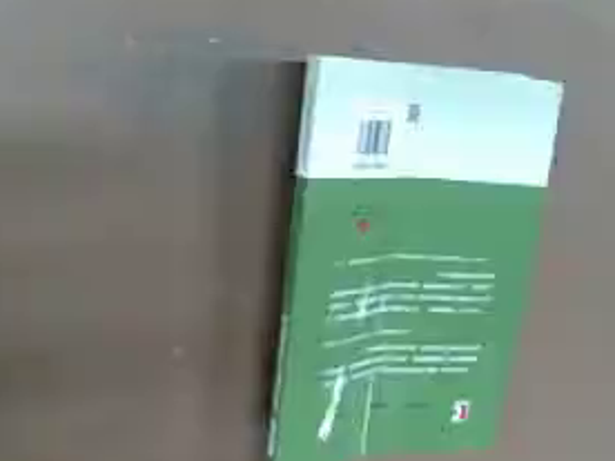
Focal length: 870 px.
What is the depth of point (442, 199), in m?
0.50
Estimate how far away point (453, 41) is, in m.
0.50
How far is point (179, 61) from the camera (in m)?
0.43
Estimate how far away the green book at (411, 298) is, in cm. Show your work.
Actual span: about 23.5 cm
Edge pixels: (395, 454), (435, 68)
Apparent span = sqrt((435 - 395)^2 + (454 - 68)^2) = 388 px
Depth = focal length * actual span / apparent span = 870 * 23.5 / 388 = 52.7 cm
